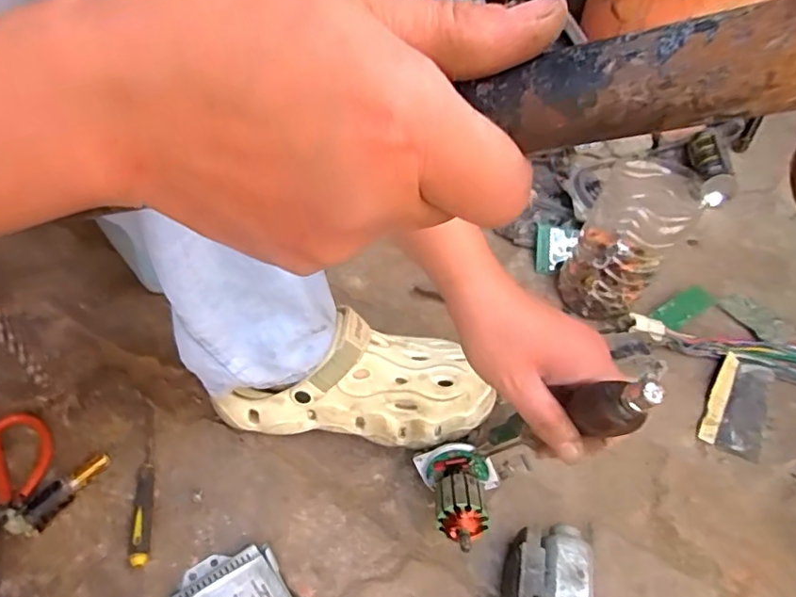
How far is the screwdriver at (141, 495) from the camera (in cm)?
49.6
